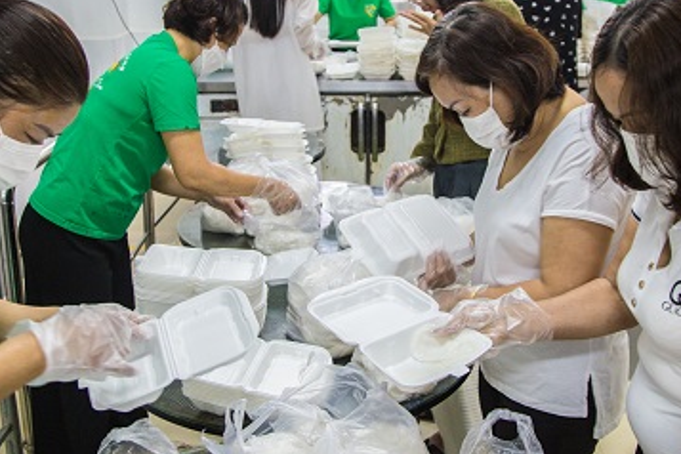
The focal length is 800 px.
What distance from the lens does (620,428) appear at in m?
2.77

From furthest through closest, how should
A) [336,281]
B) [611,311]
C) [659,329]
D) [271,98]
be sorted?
[271,98] → [336,281] → [611,311] → [659,329]

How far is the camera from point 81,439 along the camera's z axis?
226 cm

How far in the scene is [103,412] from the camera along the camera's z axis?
2230 millimetres

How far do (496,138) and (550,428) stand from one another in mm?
585

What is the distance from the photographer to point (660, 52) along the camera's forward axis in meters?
1.00

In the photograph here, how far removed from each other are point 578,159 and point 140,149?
112 centimetres

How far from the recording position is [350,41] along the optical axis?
5.61 metres

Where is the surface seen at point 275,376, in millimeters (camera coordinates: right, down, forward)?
(-121, 278, 1515)

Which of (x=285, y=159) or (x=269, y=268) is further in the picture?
(x=285, y=159)

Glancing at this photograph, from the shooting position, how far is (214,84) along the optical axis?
4354 millimetres

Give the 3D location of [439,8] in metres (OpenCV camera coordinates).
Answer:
(0.37, -0.82, 2.94)

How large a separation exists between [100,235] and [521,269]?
3.62 feet

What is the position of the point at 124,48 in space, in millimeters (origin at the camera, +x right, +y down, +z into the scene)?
(-1844, -1531, 6779)

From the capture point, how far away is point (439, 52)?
5.25 feet

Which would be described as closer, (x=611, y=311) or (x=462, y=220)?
(x=611, y=311)

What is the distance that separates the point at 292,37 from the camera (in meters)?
3.66

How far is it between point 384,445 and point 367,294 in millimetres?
588

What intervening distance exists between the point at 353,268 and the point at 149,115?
26.3 inches

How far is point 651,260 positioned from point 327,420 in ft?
1.78

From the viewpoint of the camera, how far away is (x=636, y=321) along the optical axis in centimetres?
134

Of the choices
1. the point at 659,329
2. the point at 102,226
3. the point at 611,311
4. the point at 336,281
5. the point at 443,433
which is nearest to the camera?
the point at 659,329
